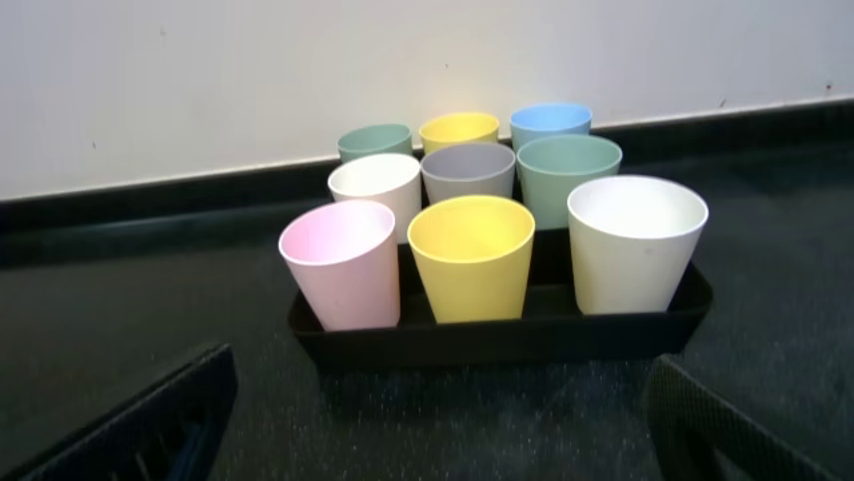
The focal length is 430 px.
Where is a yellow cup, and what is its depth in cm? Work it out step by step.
Pixel: (473, 229)
Edge pixels: (469, 195), (477, 319)
Apparent size = √((477 − 469)² + (319 − 195)²) = 124 px
Real size ≈ 8.0 cm
Depth = focal length × real size ÷ apparent size = 430 × 8.0 ÷ 124 = 27.7 cm
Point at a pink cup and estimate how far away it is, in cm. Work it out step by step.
Pixel: (336, 242)
Edge pixels: (290, 269), (396, 262)
Apparent size = √((396 − 290)² + (269 − 262)²) = 106 px
Real size ≈ 6.6 cm
Depth = focal length × real size ÷ apparent size = 430 × 6.6 ÷ 106 = 26.8 cm
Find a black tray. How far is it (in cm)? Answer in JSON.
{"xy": [555, 334], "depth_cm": 26.2}
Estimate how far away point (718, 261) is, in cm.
33.3
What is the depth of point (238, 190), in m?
0.507
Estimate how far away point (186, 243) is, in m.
0.477
